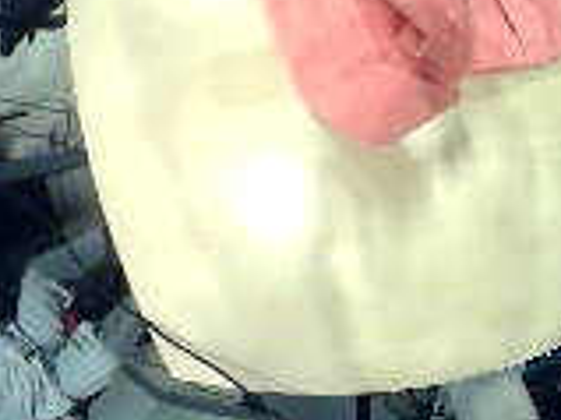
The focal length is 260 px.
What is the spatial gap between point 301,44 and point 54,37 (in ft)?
6.249

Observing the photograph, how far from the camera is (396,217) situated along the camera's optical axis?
205 mm

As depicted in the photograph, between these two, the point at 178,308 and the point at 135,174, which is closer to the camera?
the point at 135,174

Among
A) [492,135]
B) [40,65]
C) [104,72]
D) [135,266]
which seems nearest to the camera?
[492,135]

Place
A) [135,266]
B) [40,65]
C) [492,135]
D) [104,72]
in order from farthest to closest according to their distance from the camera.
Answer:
1. [40,65]
2. [135,266]
3. [104,72]
4. [492,135]

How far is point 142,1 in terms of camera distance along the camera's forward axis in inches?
7.60

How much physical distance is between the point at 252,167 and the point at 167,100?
0.104 meters

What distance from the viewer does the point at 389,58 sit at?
10.1 centimetres

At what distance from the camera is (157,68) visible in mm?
212

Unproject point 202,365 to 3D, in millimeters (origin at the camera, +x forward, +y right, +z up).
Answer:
(311, -97, -206)

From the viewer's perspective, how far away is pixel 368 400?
298mm

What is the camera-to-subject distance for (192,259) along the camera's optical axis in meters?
0.263

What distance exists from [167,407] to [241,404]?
558 millimetres

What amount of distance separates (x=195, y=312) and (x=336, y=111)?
26.4 centimetres

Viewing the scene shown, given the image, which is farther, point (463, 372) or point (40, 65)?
point (40, 65)

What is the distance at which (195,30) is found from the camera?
19.3 cm

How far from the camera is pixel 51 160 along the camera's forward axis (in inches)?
31.29

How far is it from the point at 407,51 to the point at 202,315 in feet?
0.992

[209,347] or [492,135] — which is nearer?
[492,135]

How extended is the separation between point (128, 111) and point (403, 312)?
1.092ft

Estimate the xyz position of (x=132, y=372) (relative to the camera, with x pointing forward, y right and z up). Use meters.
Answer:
(1.639, -1.083, -1.260)

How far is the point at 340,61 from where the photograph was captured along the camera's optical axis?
118 mm

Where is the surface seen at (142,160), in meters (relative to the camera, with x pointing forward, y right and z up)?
(0.243, -0.140, 0.049)
